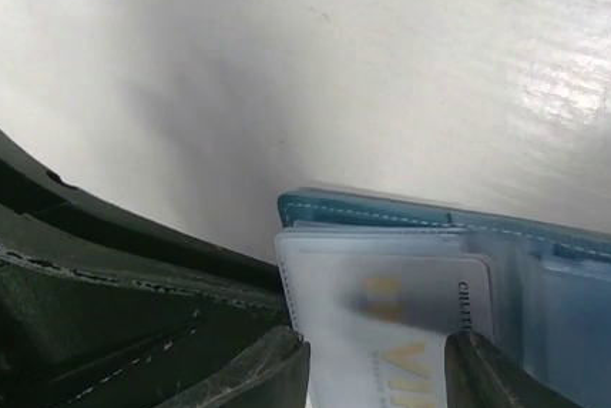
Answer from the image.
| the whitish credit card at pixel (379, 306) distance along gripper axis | 1cm |
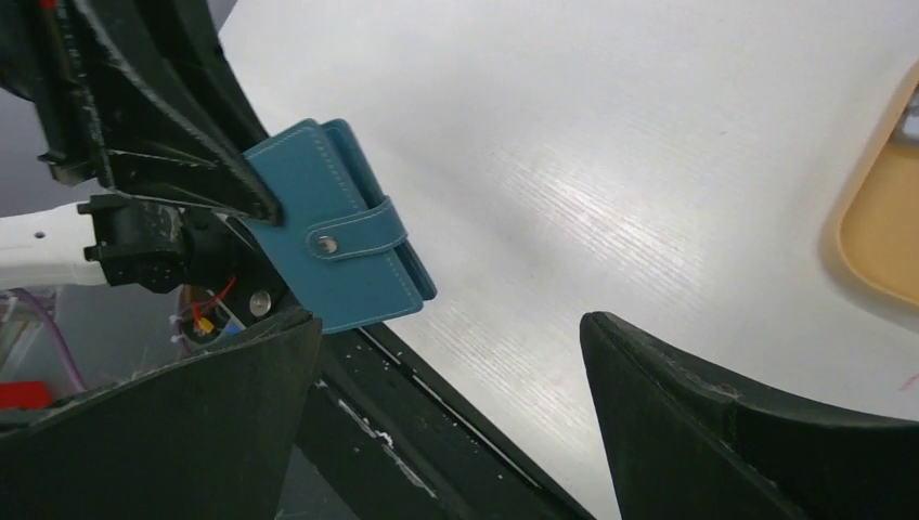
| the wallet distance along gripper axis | 6cm |
